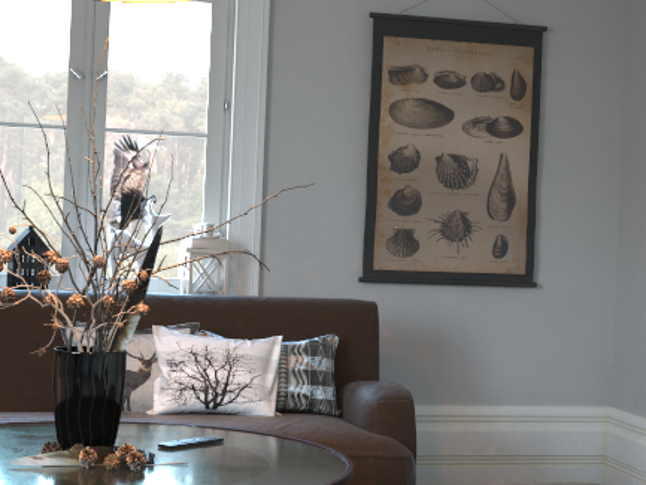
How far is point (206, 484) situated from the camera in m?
3.03

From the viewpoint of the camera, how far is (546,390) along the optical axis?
5756mm

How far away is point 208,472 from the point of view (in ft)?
10.4

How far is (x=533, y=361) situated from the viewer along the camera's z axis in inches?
226

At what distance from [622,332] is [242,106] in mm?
1913

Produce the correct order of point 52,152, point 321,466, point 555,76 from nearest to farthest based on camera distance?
1. point 321,466
2. point 52,152
3. point 555,76

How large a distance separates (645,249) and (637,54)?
86 cm

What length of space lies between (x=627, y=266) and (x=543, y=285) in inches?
14.6

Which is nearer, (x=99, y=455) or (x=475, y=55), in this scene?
(x=99, y=455)

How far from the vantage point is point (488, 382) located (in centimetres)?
571

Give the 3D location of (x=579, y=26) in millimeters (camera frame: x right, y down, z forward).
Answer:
(1131, -954, 5766)

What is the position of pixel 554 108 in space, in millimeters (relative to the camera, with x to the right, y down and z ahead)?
(1014, -589, 5749)

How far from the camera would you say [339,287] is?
18.3 feet

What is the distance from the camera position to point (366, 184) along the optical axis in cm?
559

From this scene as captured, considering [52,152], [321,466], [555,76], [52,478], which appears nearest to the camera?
[52,478]

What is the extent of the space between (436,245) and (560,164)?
67 centimetres

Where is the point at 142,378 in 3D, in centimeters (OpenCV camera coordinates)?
(-61, 46, 456)

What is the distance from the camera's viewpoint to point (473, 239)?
222 inches

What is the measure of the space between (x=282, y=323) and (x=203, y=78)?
3.92 feet

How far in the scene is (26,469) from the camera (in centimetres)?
315

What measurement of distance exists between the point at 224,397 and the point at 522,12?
2.28m

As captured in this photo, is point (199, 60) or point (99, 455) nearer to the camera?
point (99, 455)

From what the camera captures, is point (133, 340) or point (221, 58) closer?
point (133, 340)
